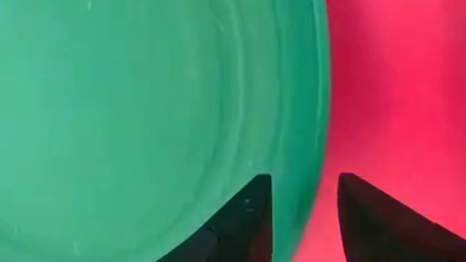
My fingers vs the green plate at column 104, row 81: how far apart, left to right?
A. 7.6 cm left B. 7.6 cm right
A. 7.6 cm left

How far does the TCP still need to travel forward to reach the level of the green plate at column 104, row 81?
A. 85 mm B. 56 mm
B. 56 mm

